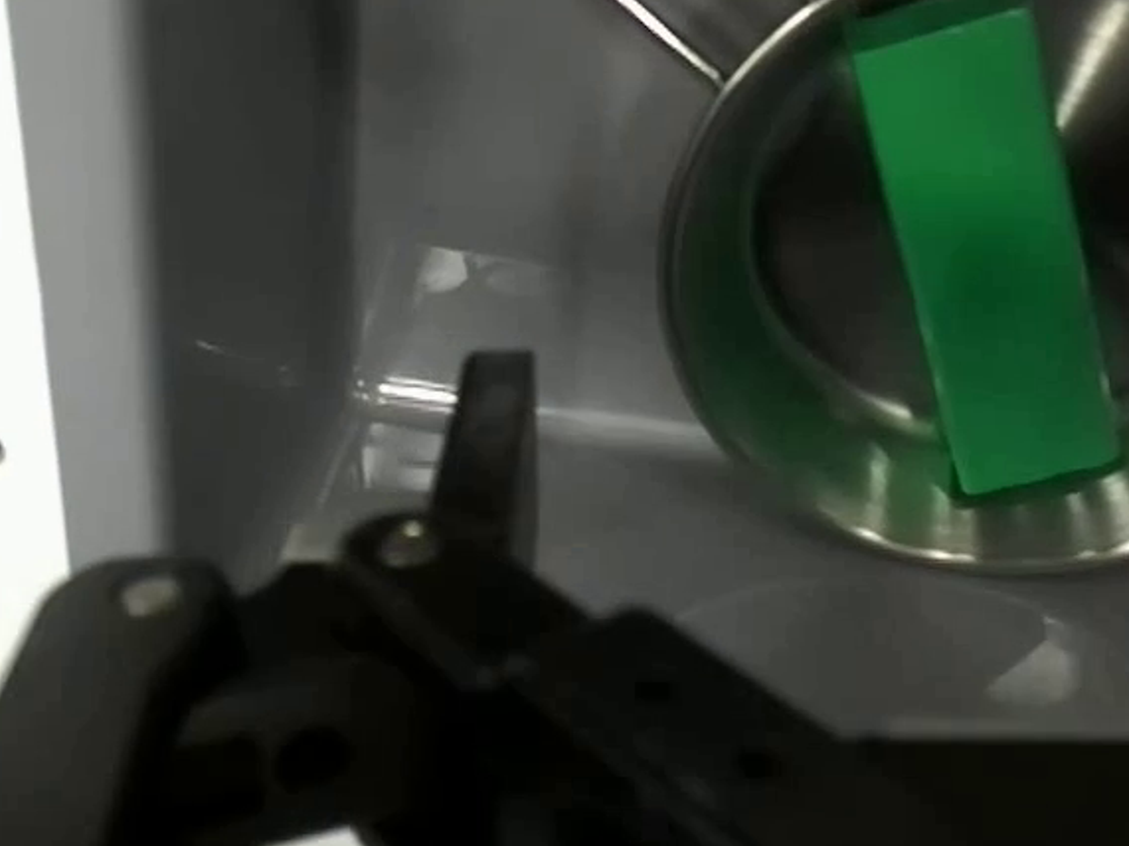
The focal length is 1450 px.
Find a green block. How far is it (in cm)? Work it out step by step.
Position in the image: (944, 52)
Opposite edges: (900, 259), (1074, 219)
Size in pixels = √((1074 − 900)² + (259 − 219)²) = 179 px
Physical size ≈ 2.9 cm
Distance = focal length × physical size ÷ size in pixels = 1450 × 2.9 ÷ 179 = 23.5 cm
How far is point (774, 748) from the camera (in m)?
0.086
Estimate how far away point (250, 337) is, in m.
0.232
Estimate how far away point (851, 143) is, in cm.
24.5
